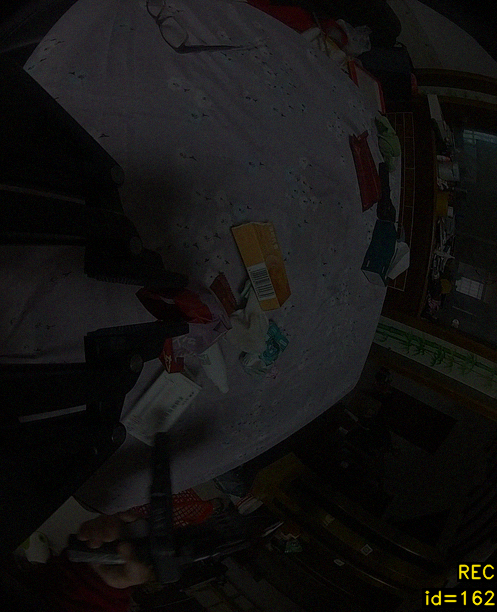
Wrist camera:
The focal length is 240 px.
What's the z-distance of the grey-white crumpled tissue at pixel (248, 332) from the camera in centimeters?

Roughly 26.4 centimeters

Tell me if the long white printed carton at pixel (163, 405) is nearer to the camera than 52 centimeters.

Yes

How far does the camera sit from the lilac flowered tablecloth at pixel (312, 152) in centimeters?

Roughly 30.2 centimeters

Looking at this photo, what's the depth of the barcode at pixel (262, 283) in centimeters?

Roughly 26.4 centimeters

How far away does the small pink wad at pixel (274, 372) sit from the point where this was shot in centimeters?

Roughly 36.3 centimeters

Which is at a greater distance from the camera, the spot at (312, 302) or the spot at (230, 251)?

The spot at (312, 302)

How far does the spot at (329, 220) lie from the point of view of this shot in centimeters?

Roughly 37.1 centimeters

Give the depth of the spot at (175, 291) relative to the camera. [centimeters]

Roughly 11.5 centimeters

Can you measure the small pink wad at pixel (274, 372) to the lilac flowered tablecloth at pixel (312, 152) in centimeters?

Roughly 35.5 centimeters

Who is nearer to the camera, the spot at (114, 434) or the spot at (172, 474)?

The spot at (114, 434)

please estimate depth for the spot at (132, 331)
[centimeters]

Roughly 7.9 centimeters

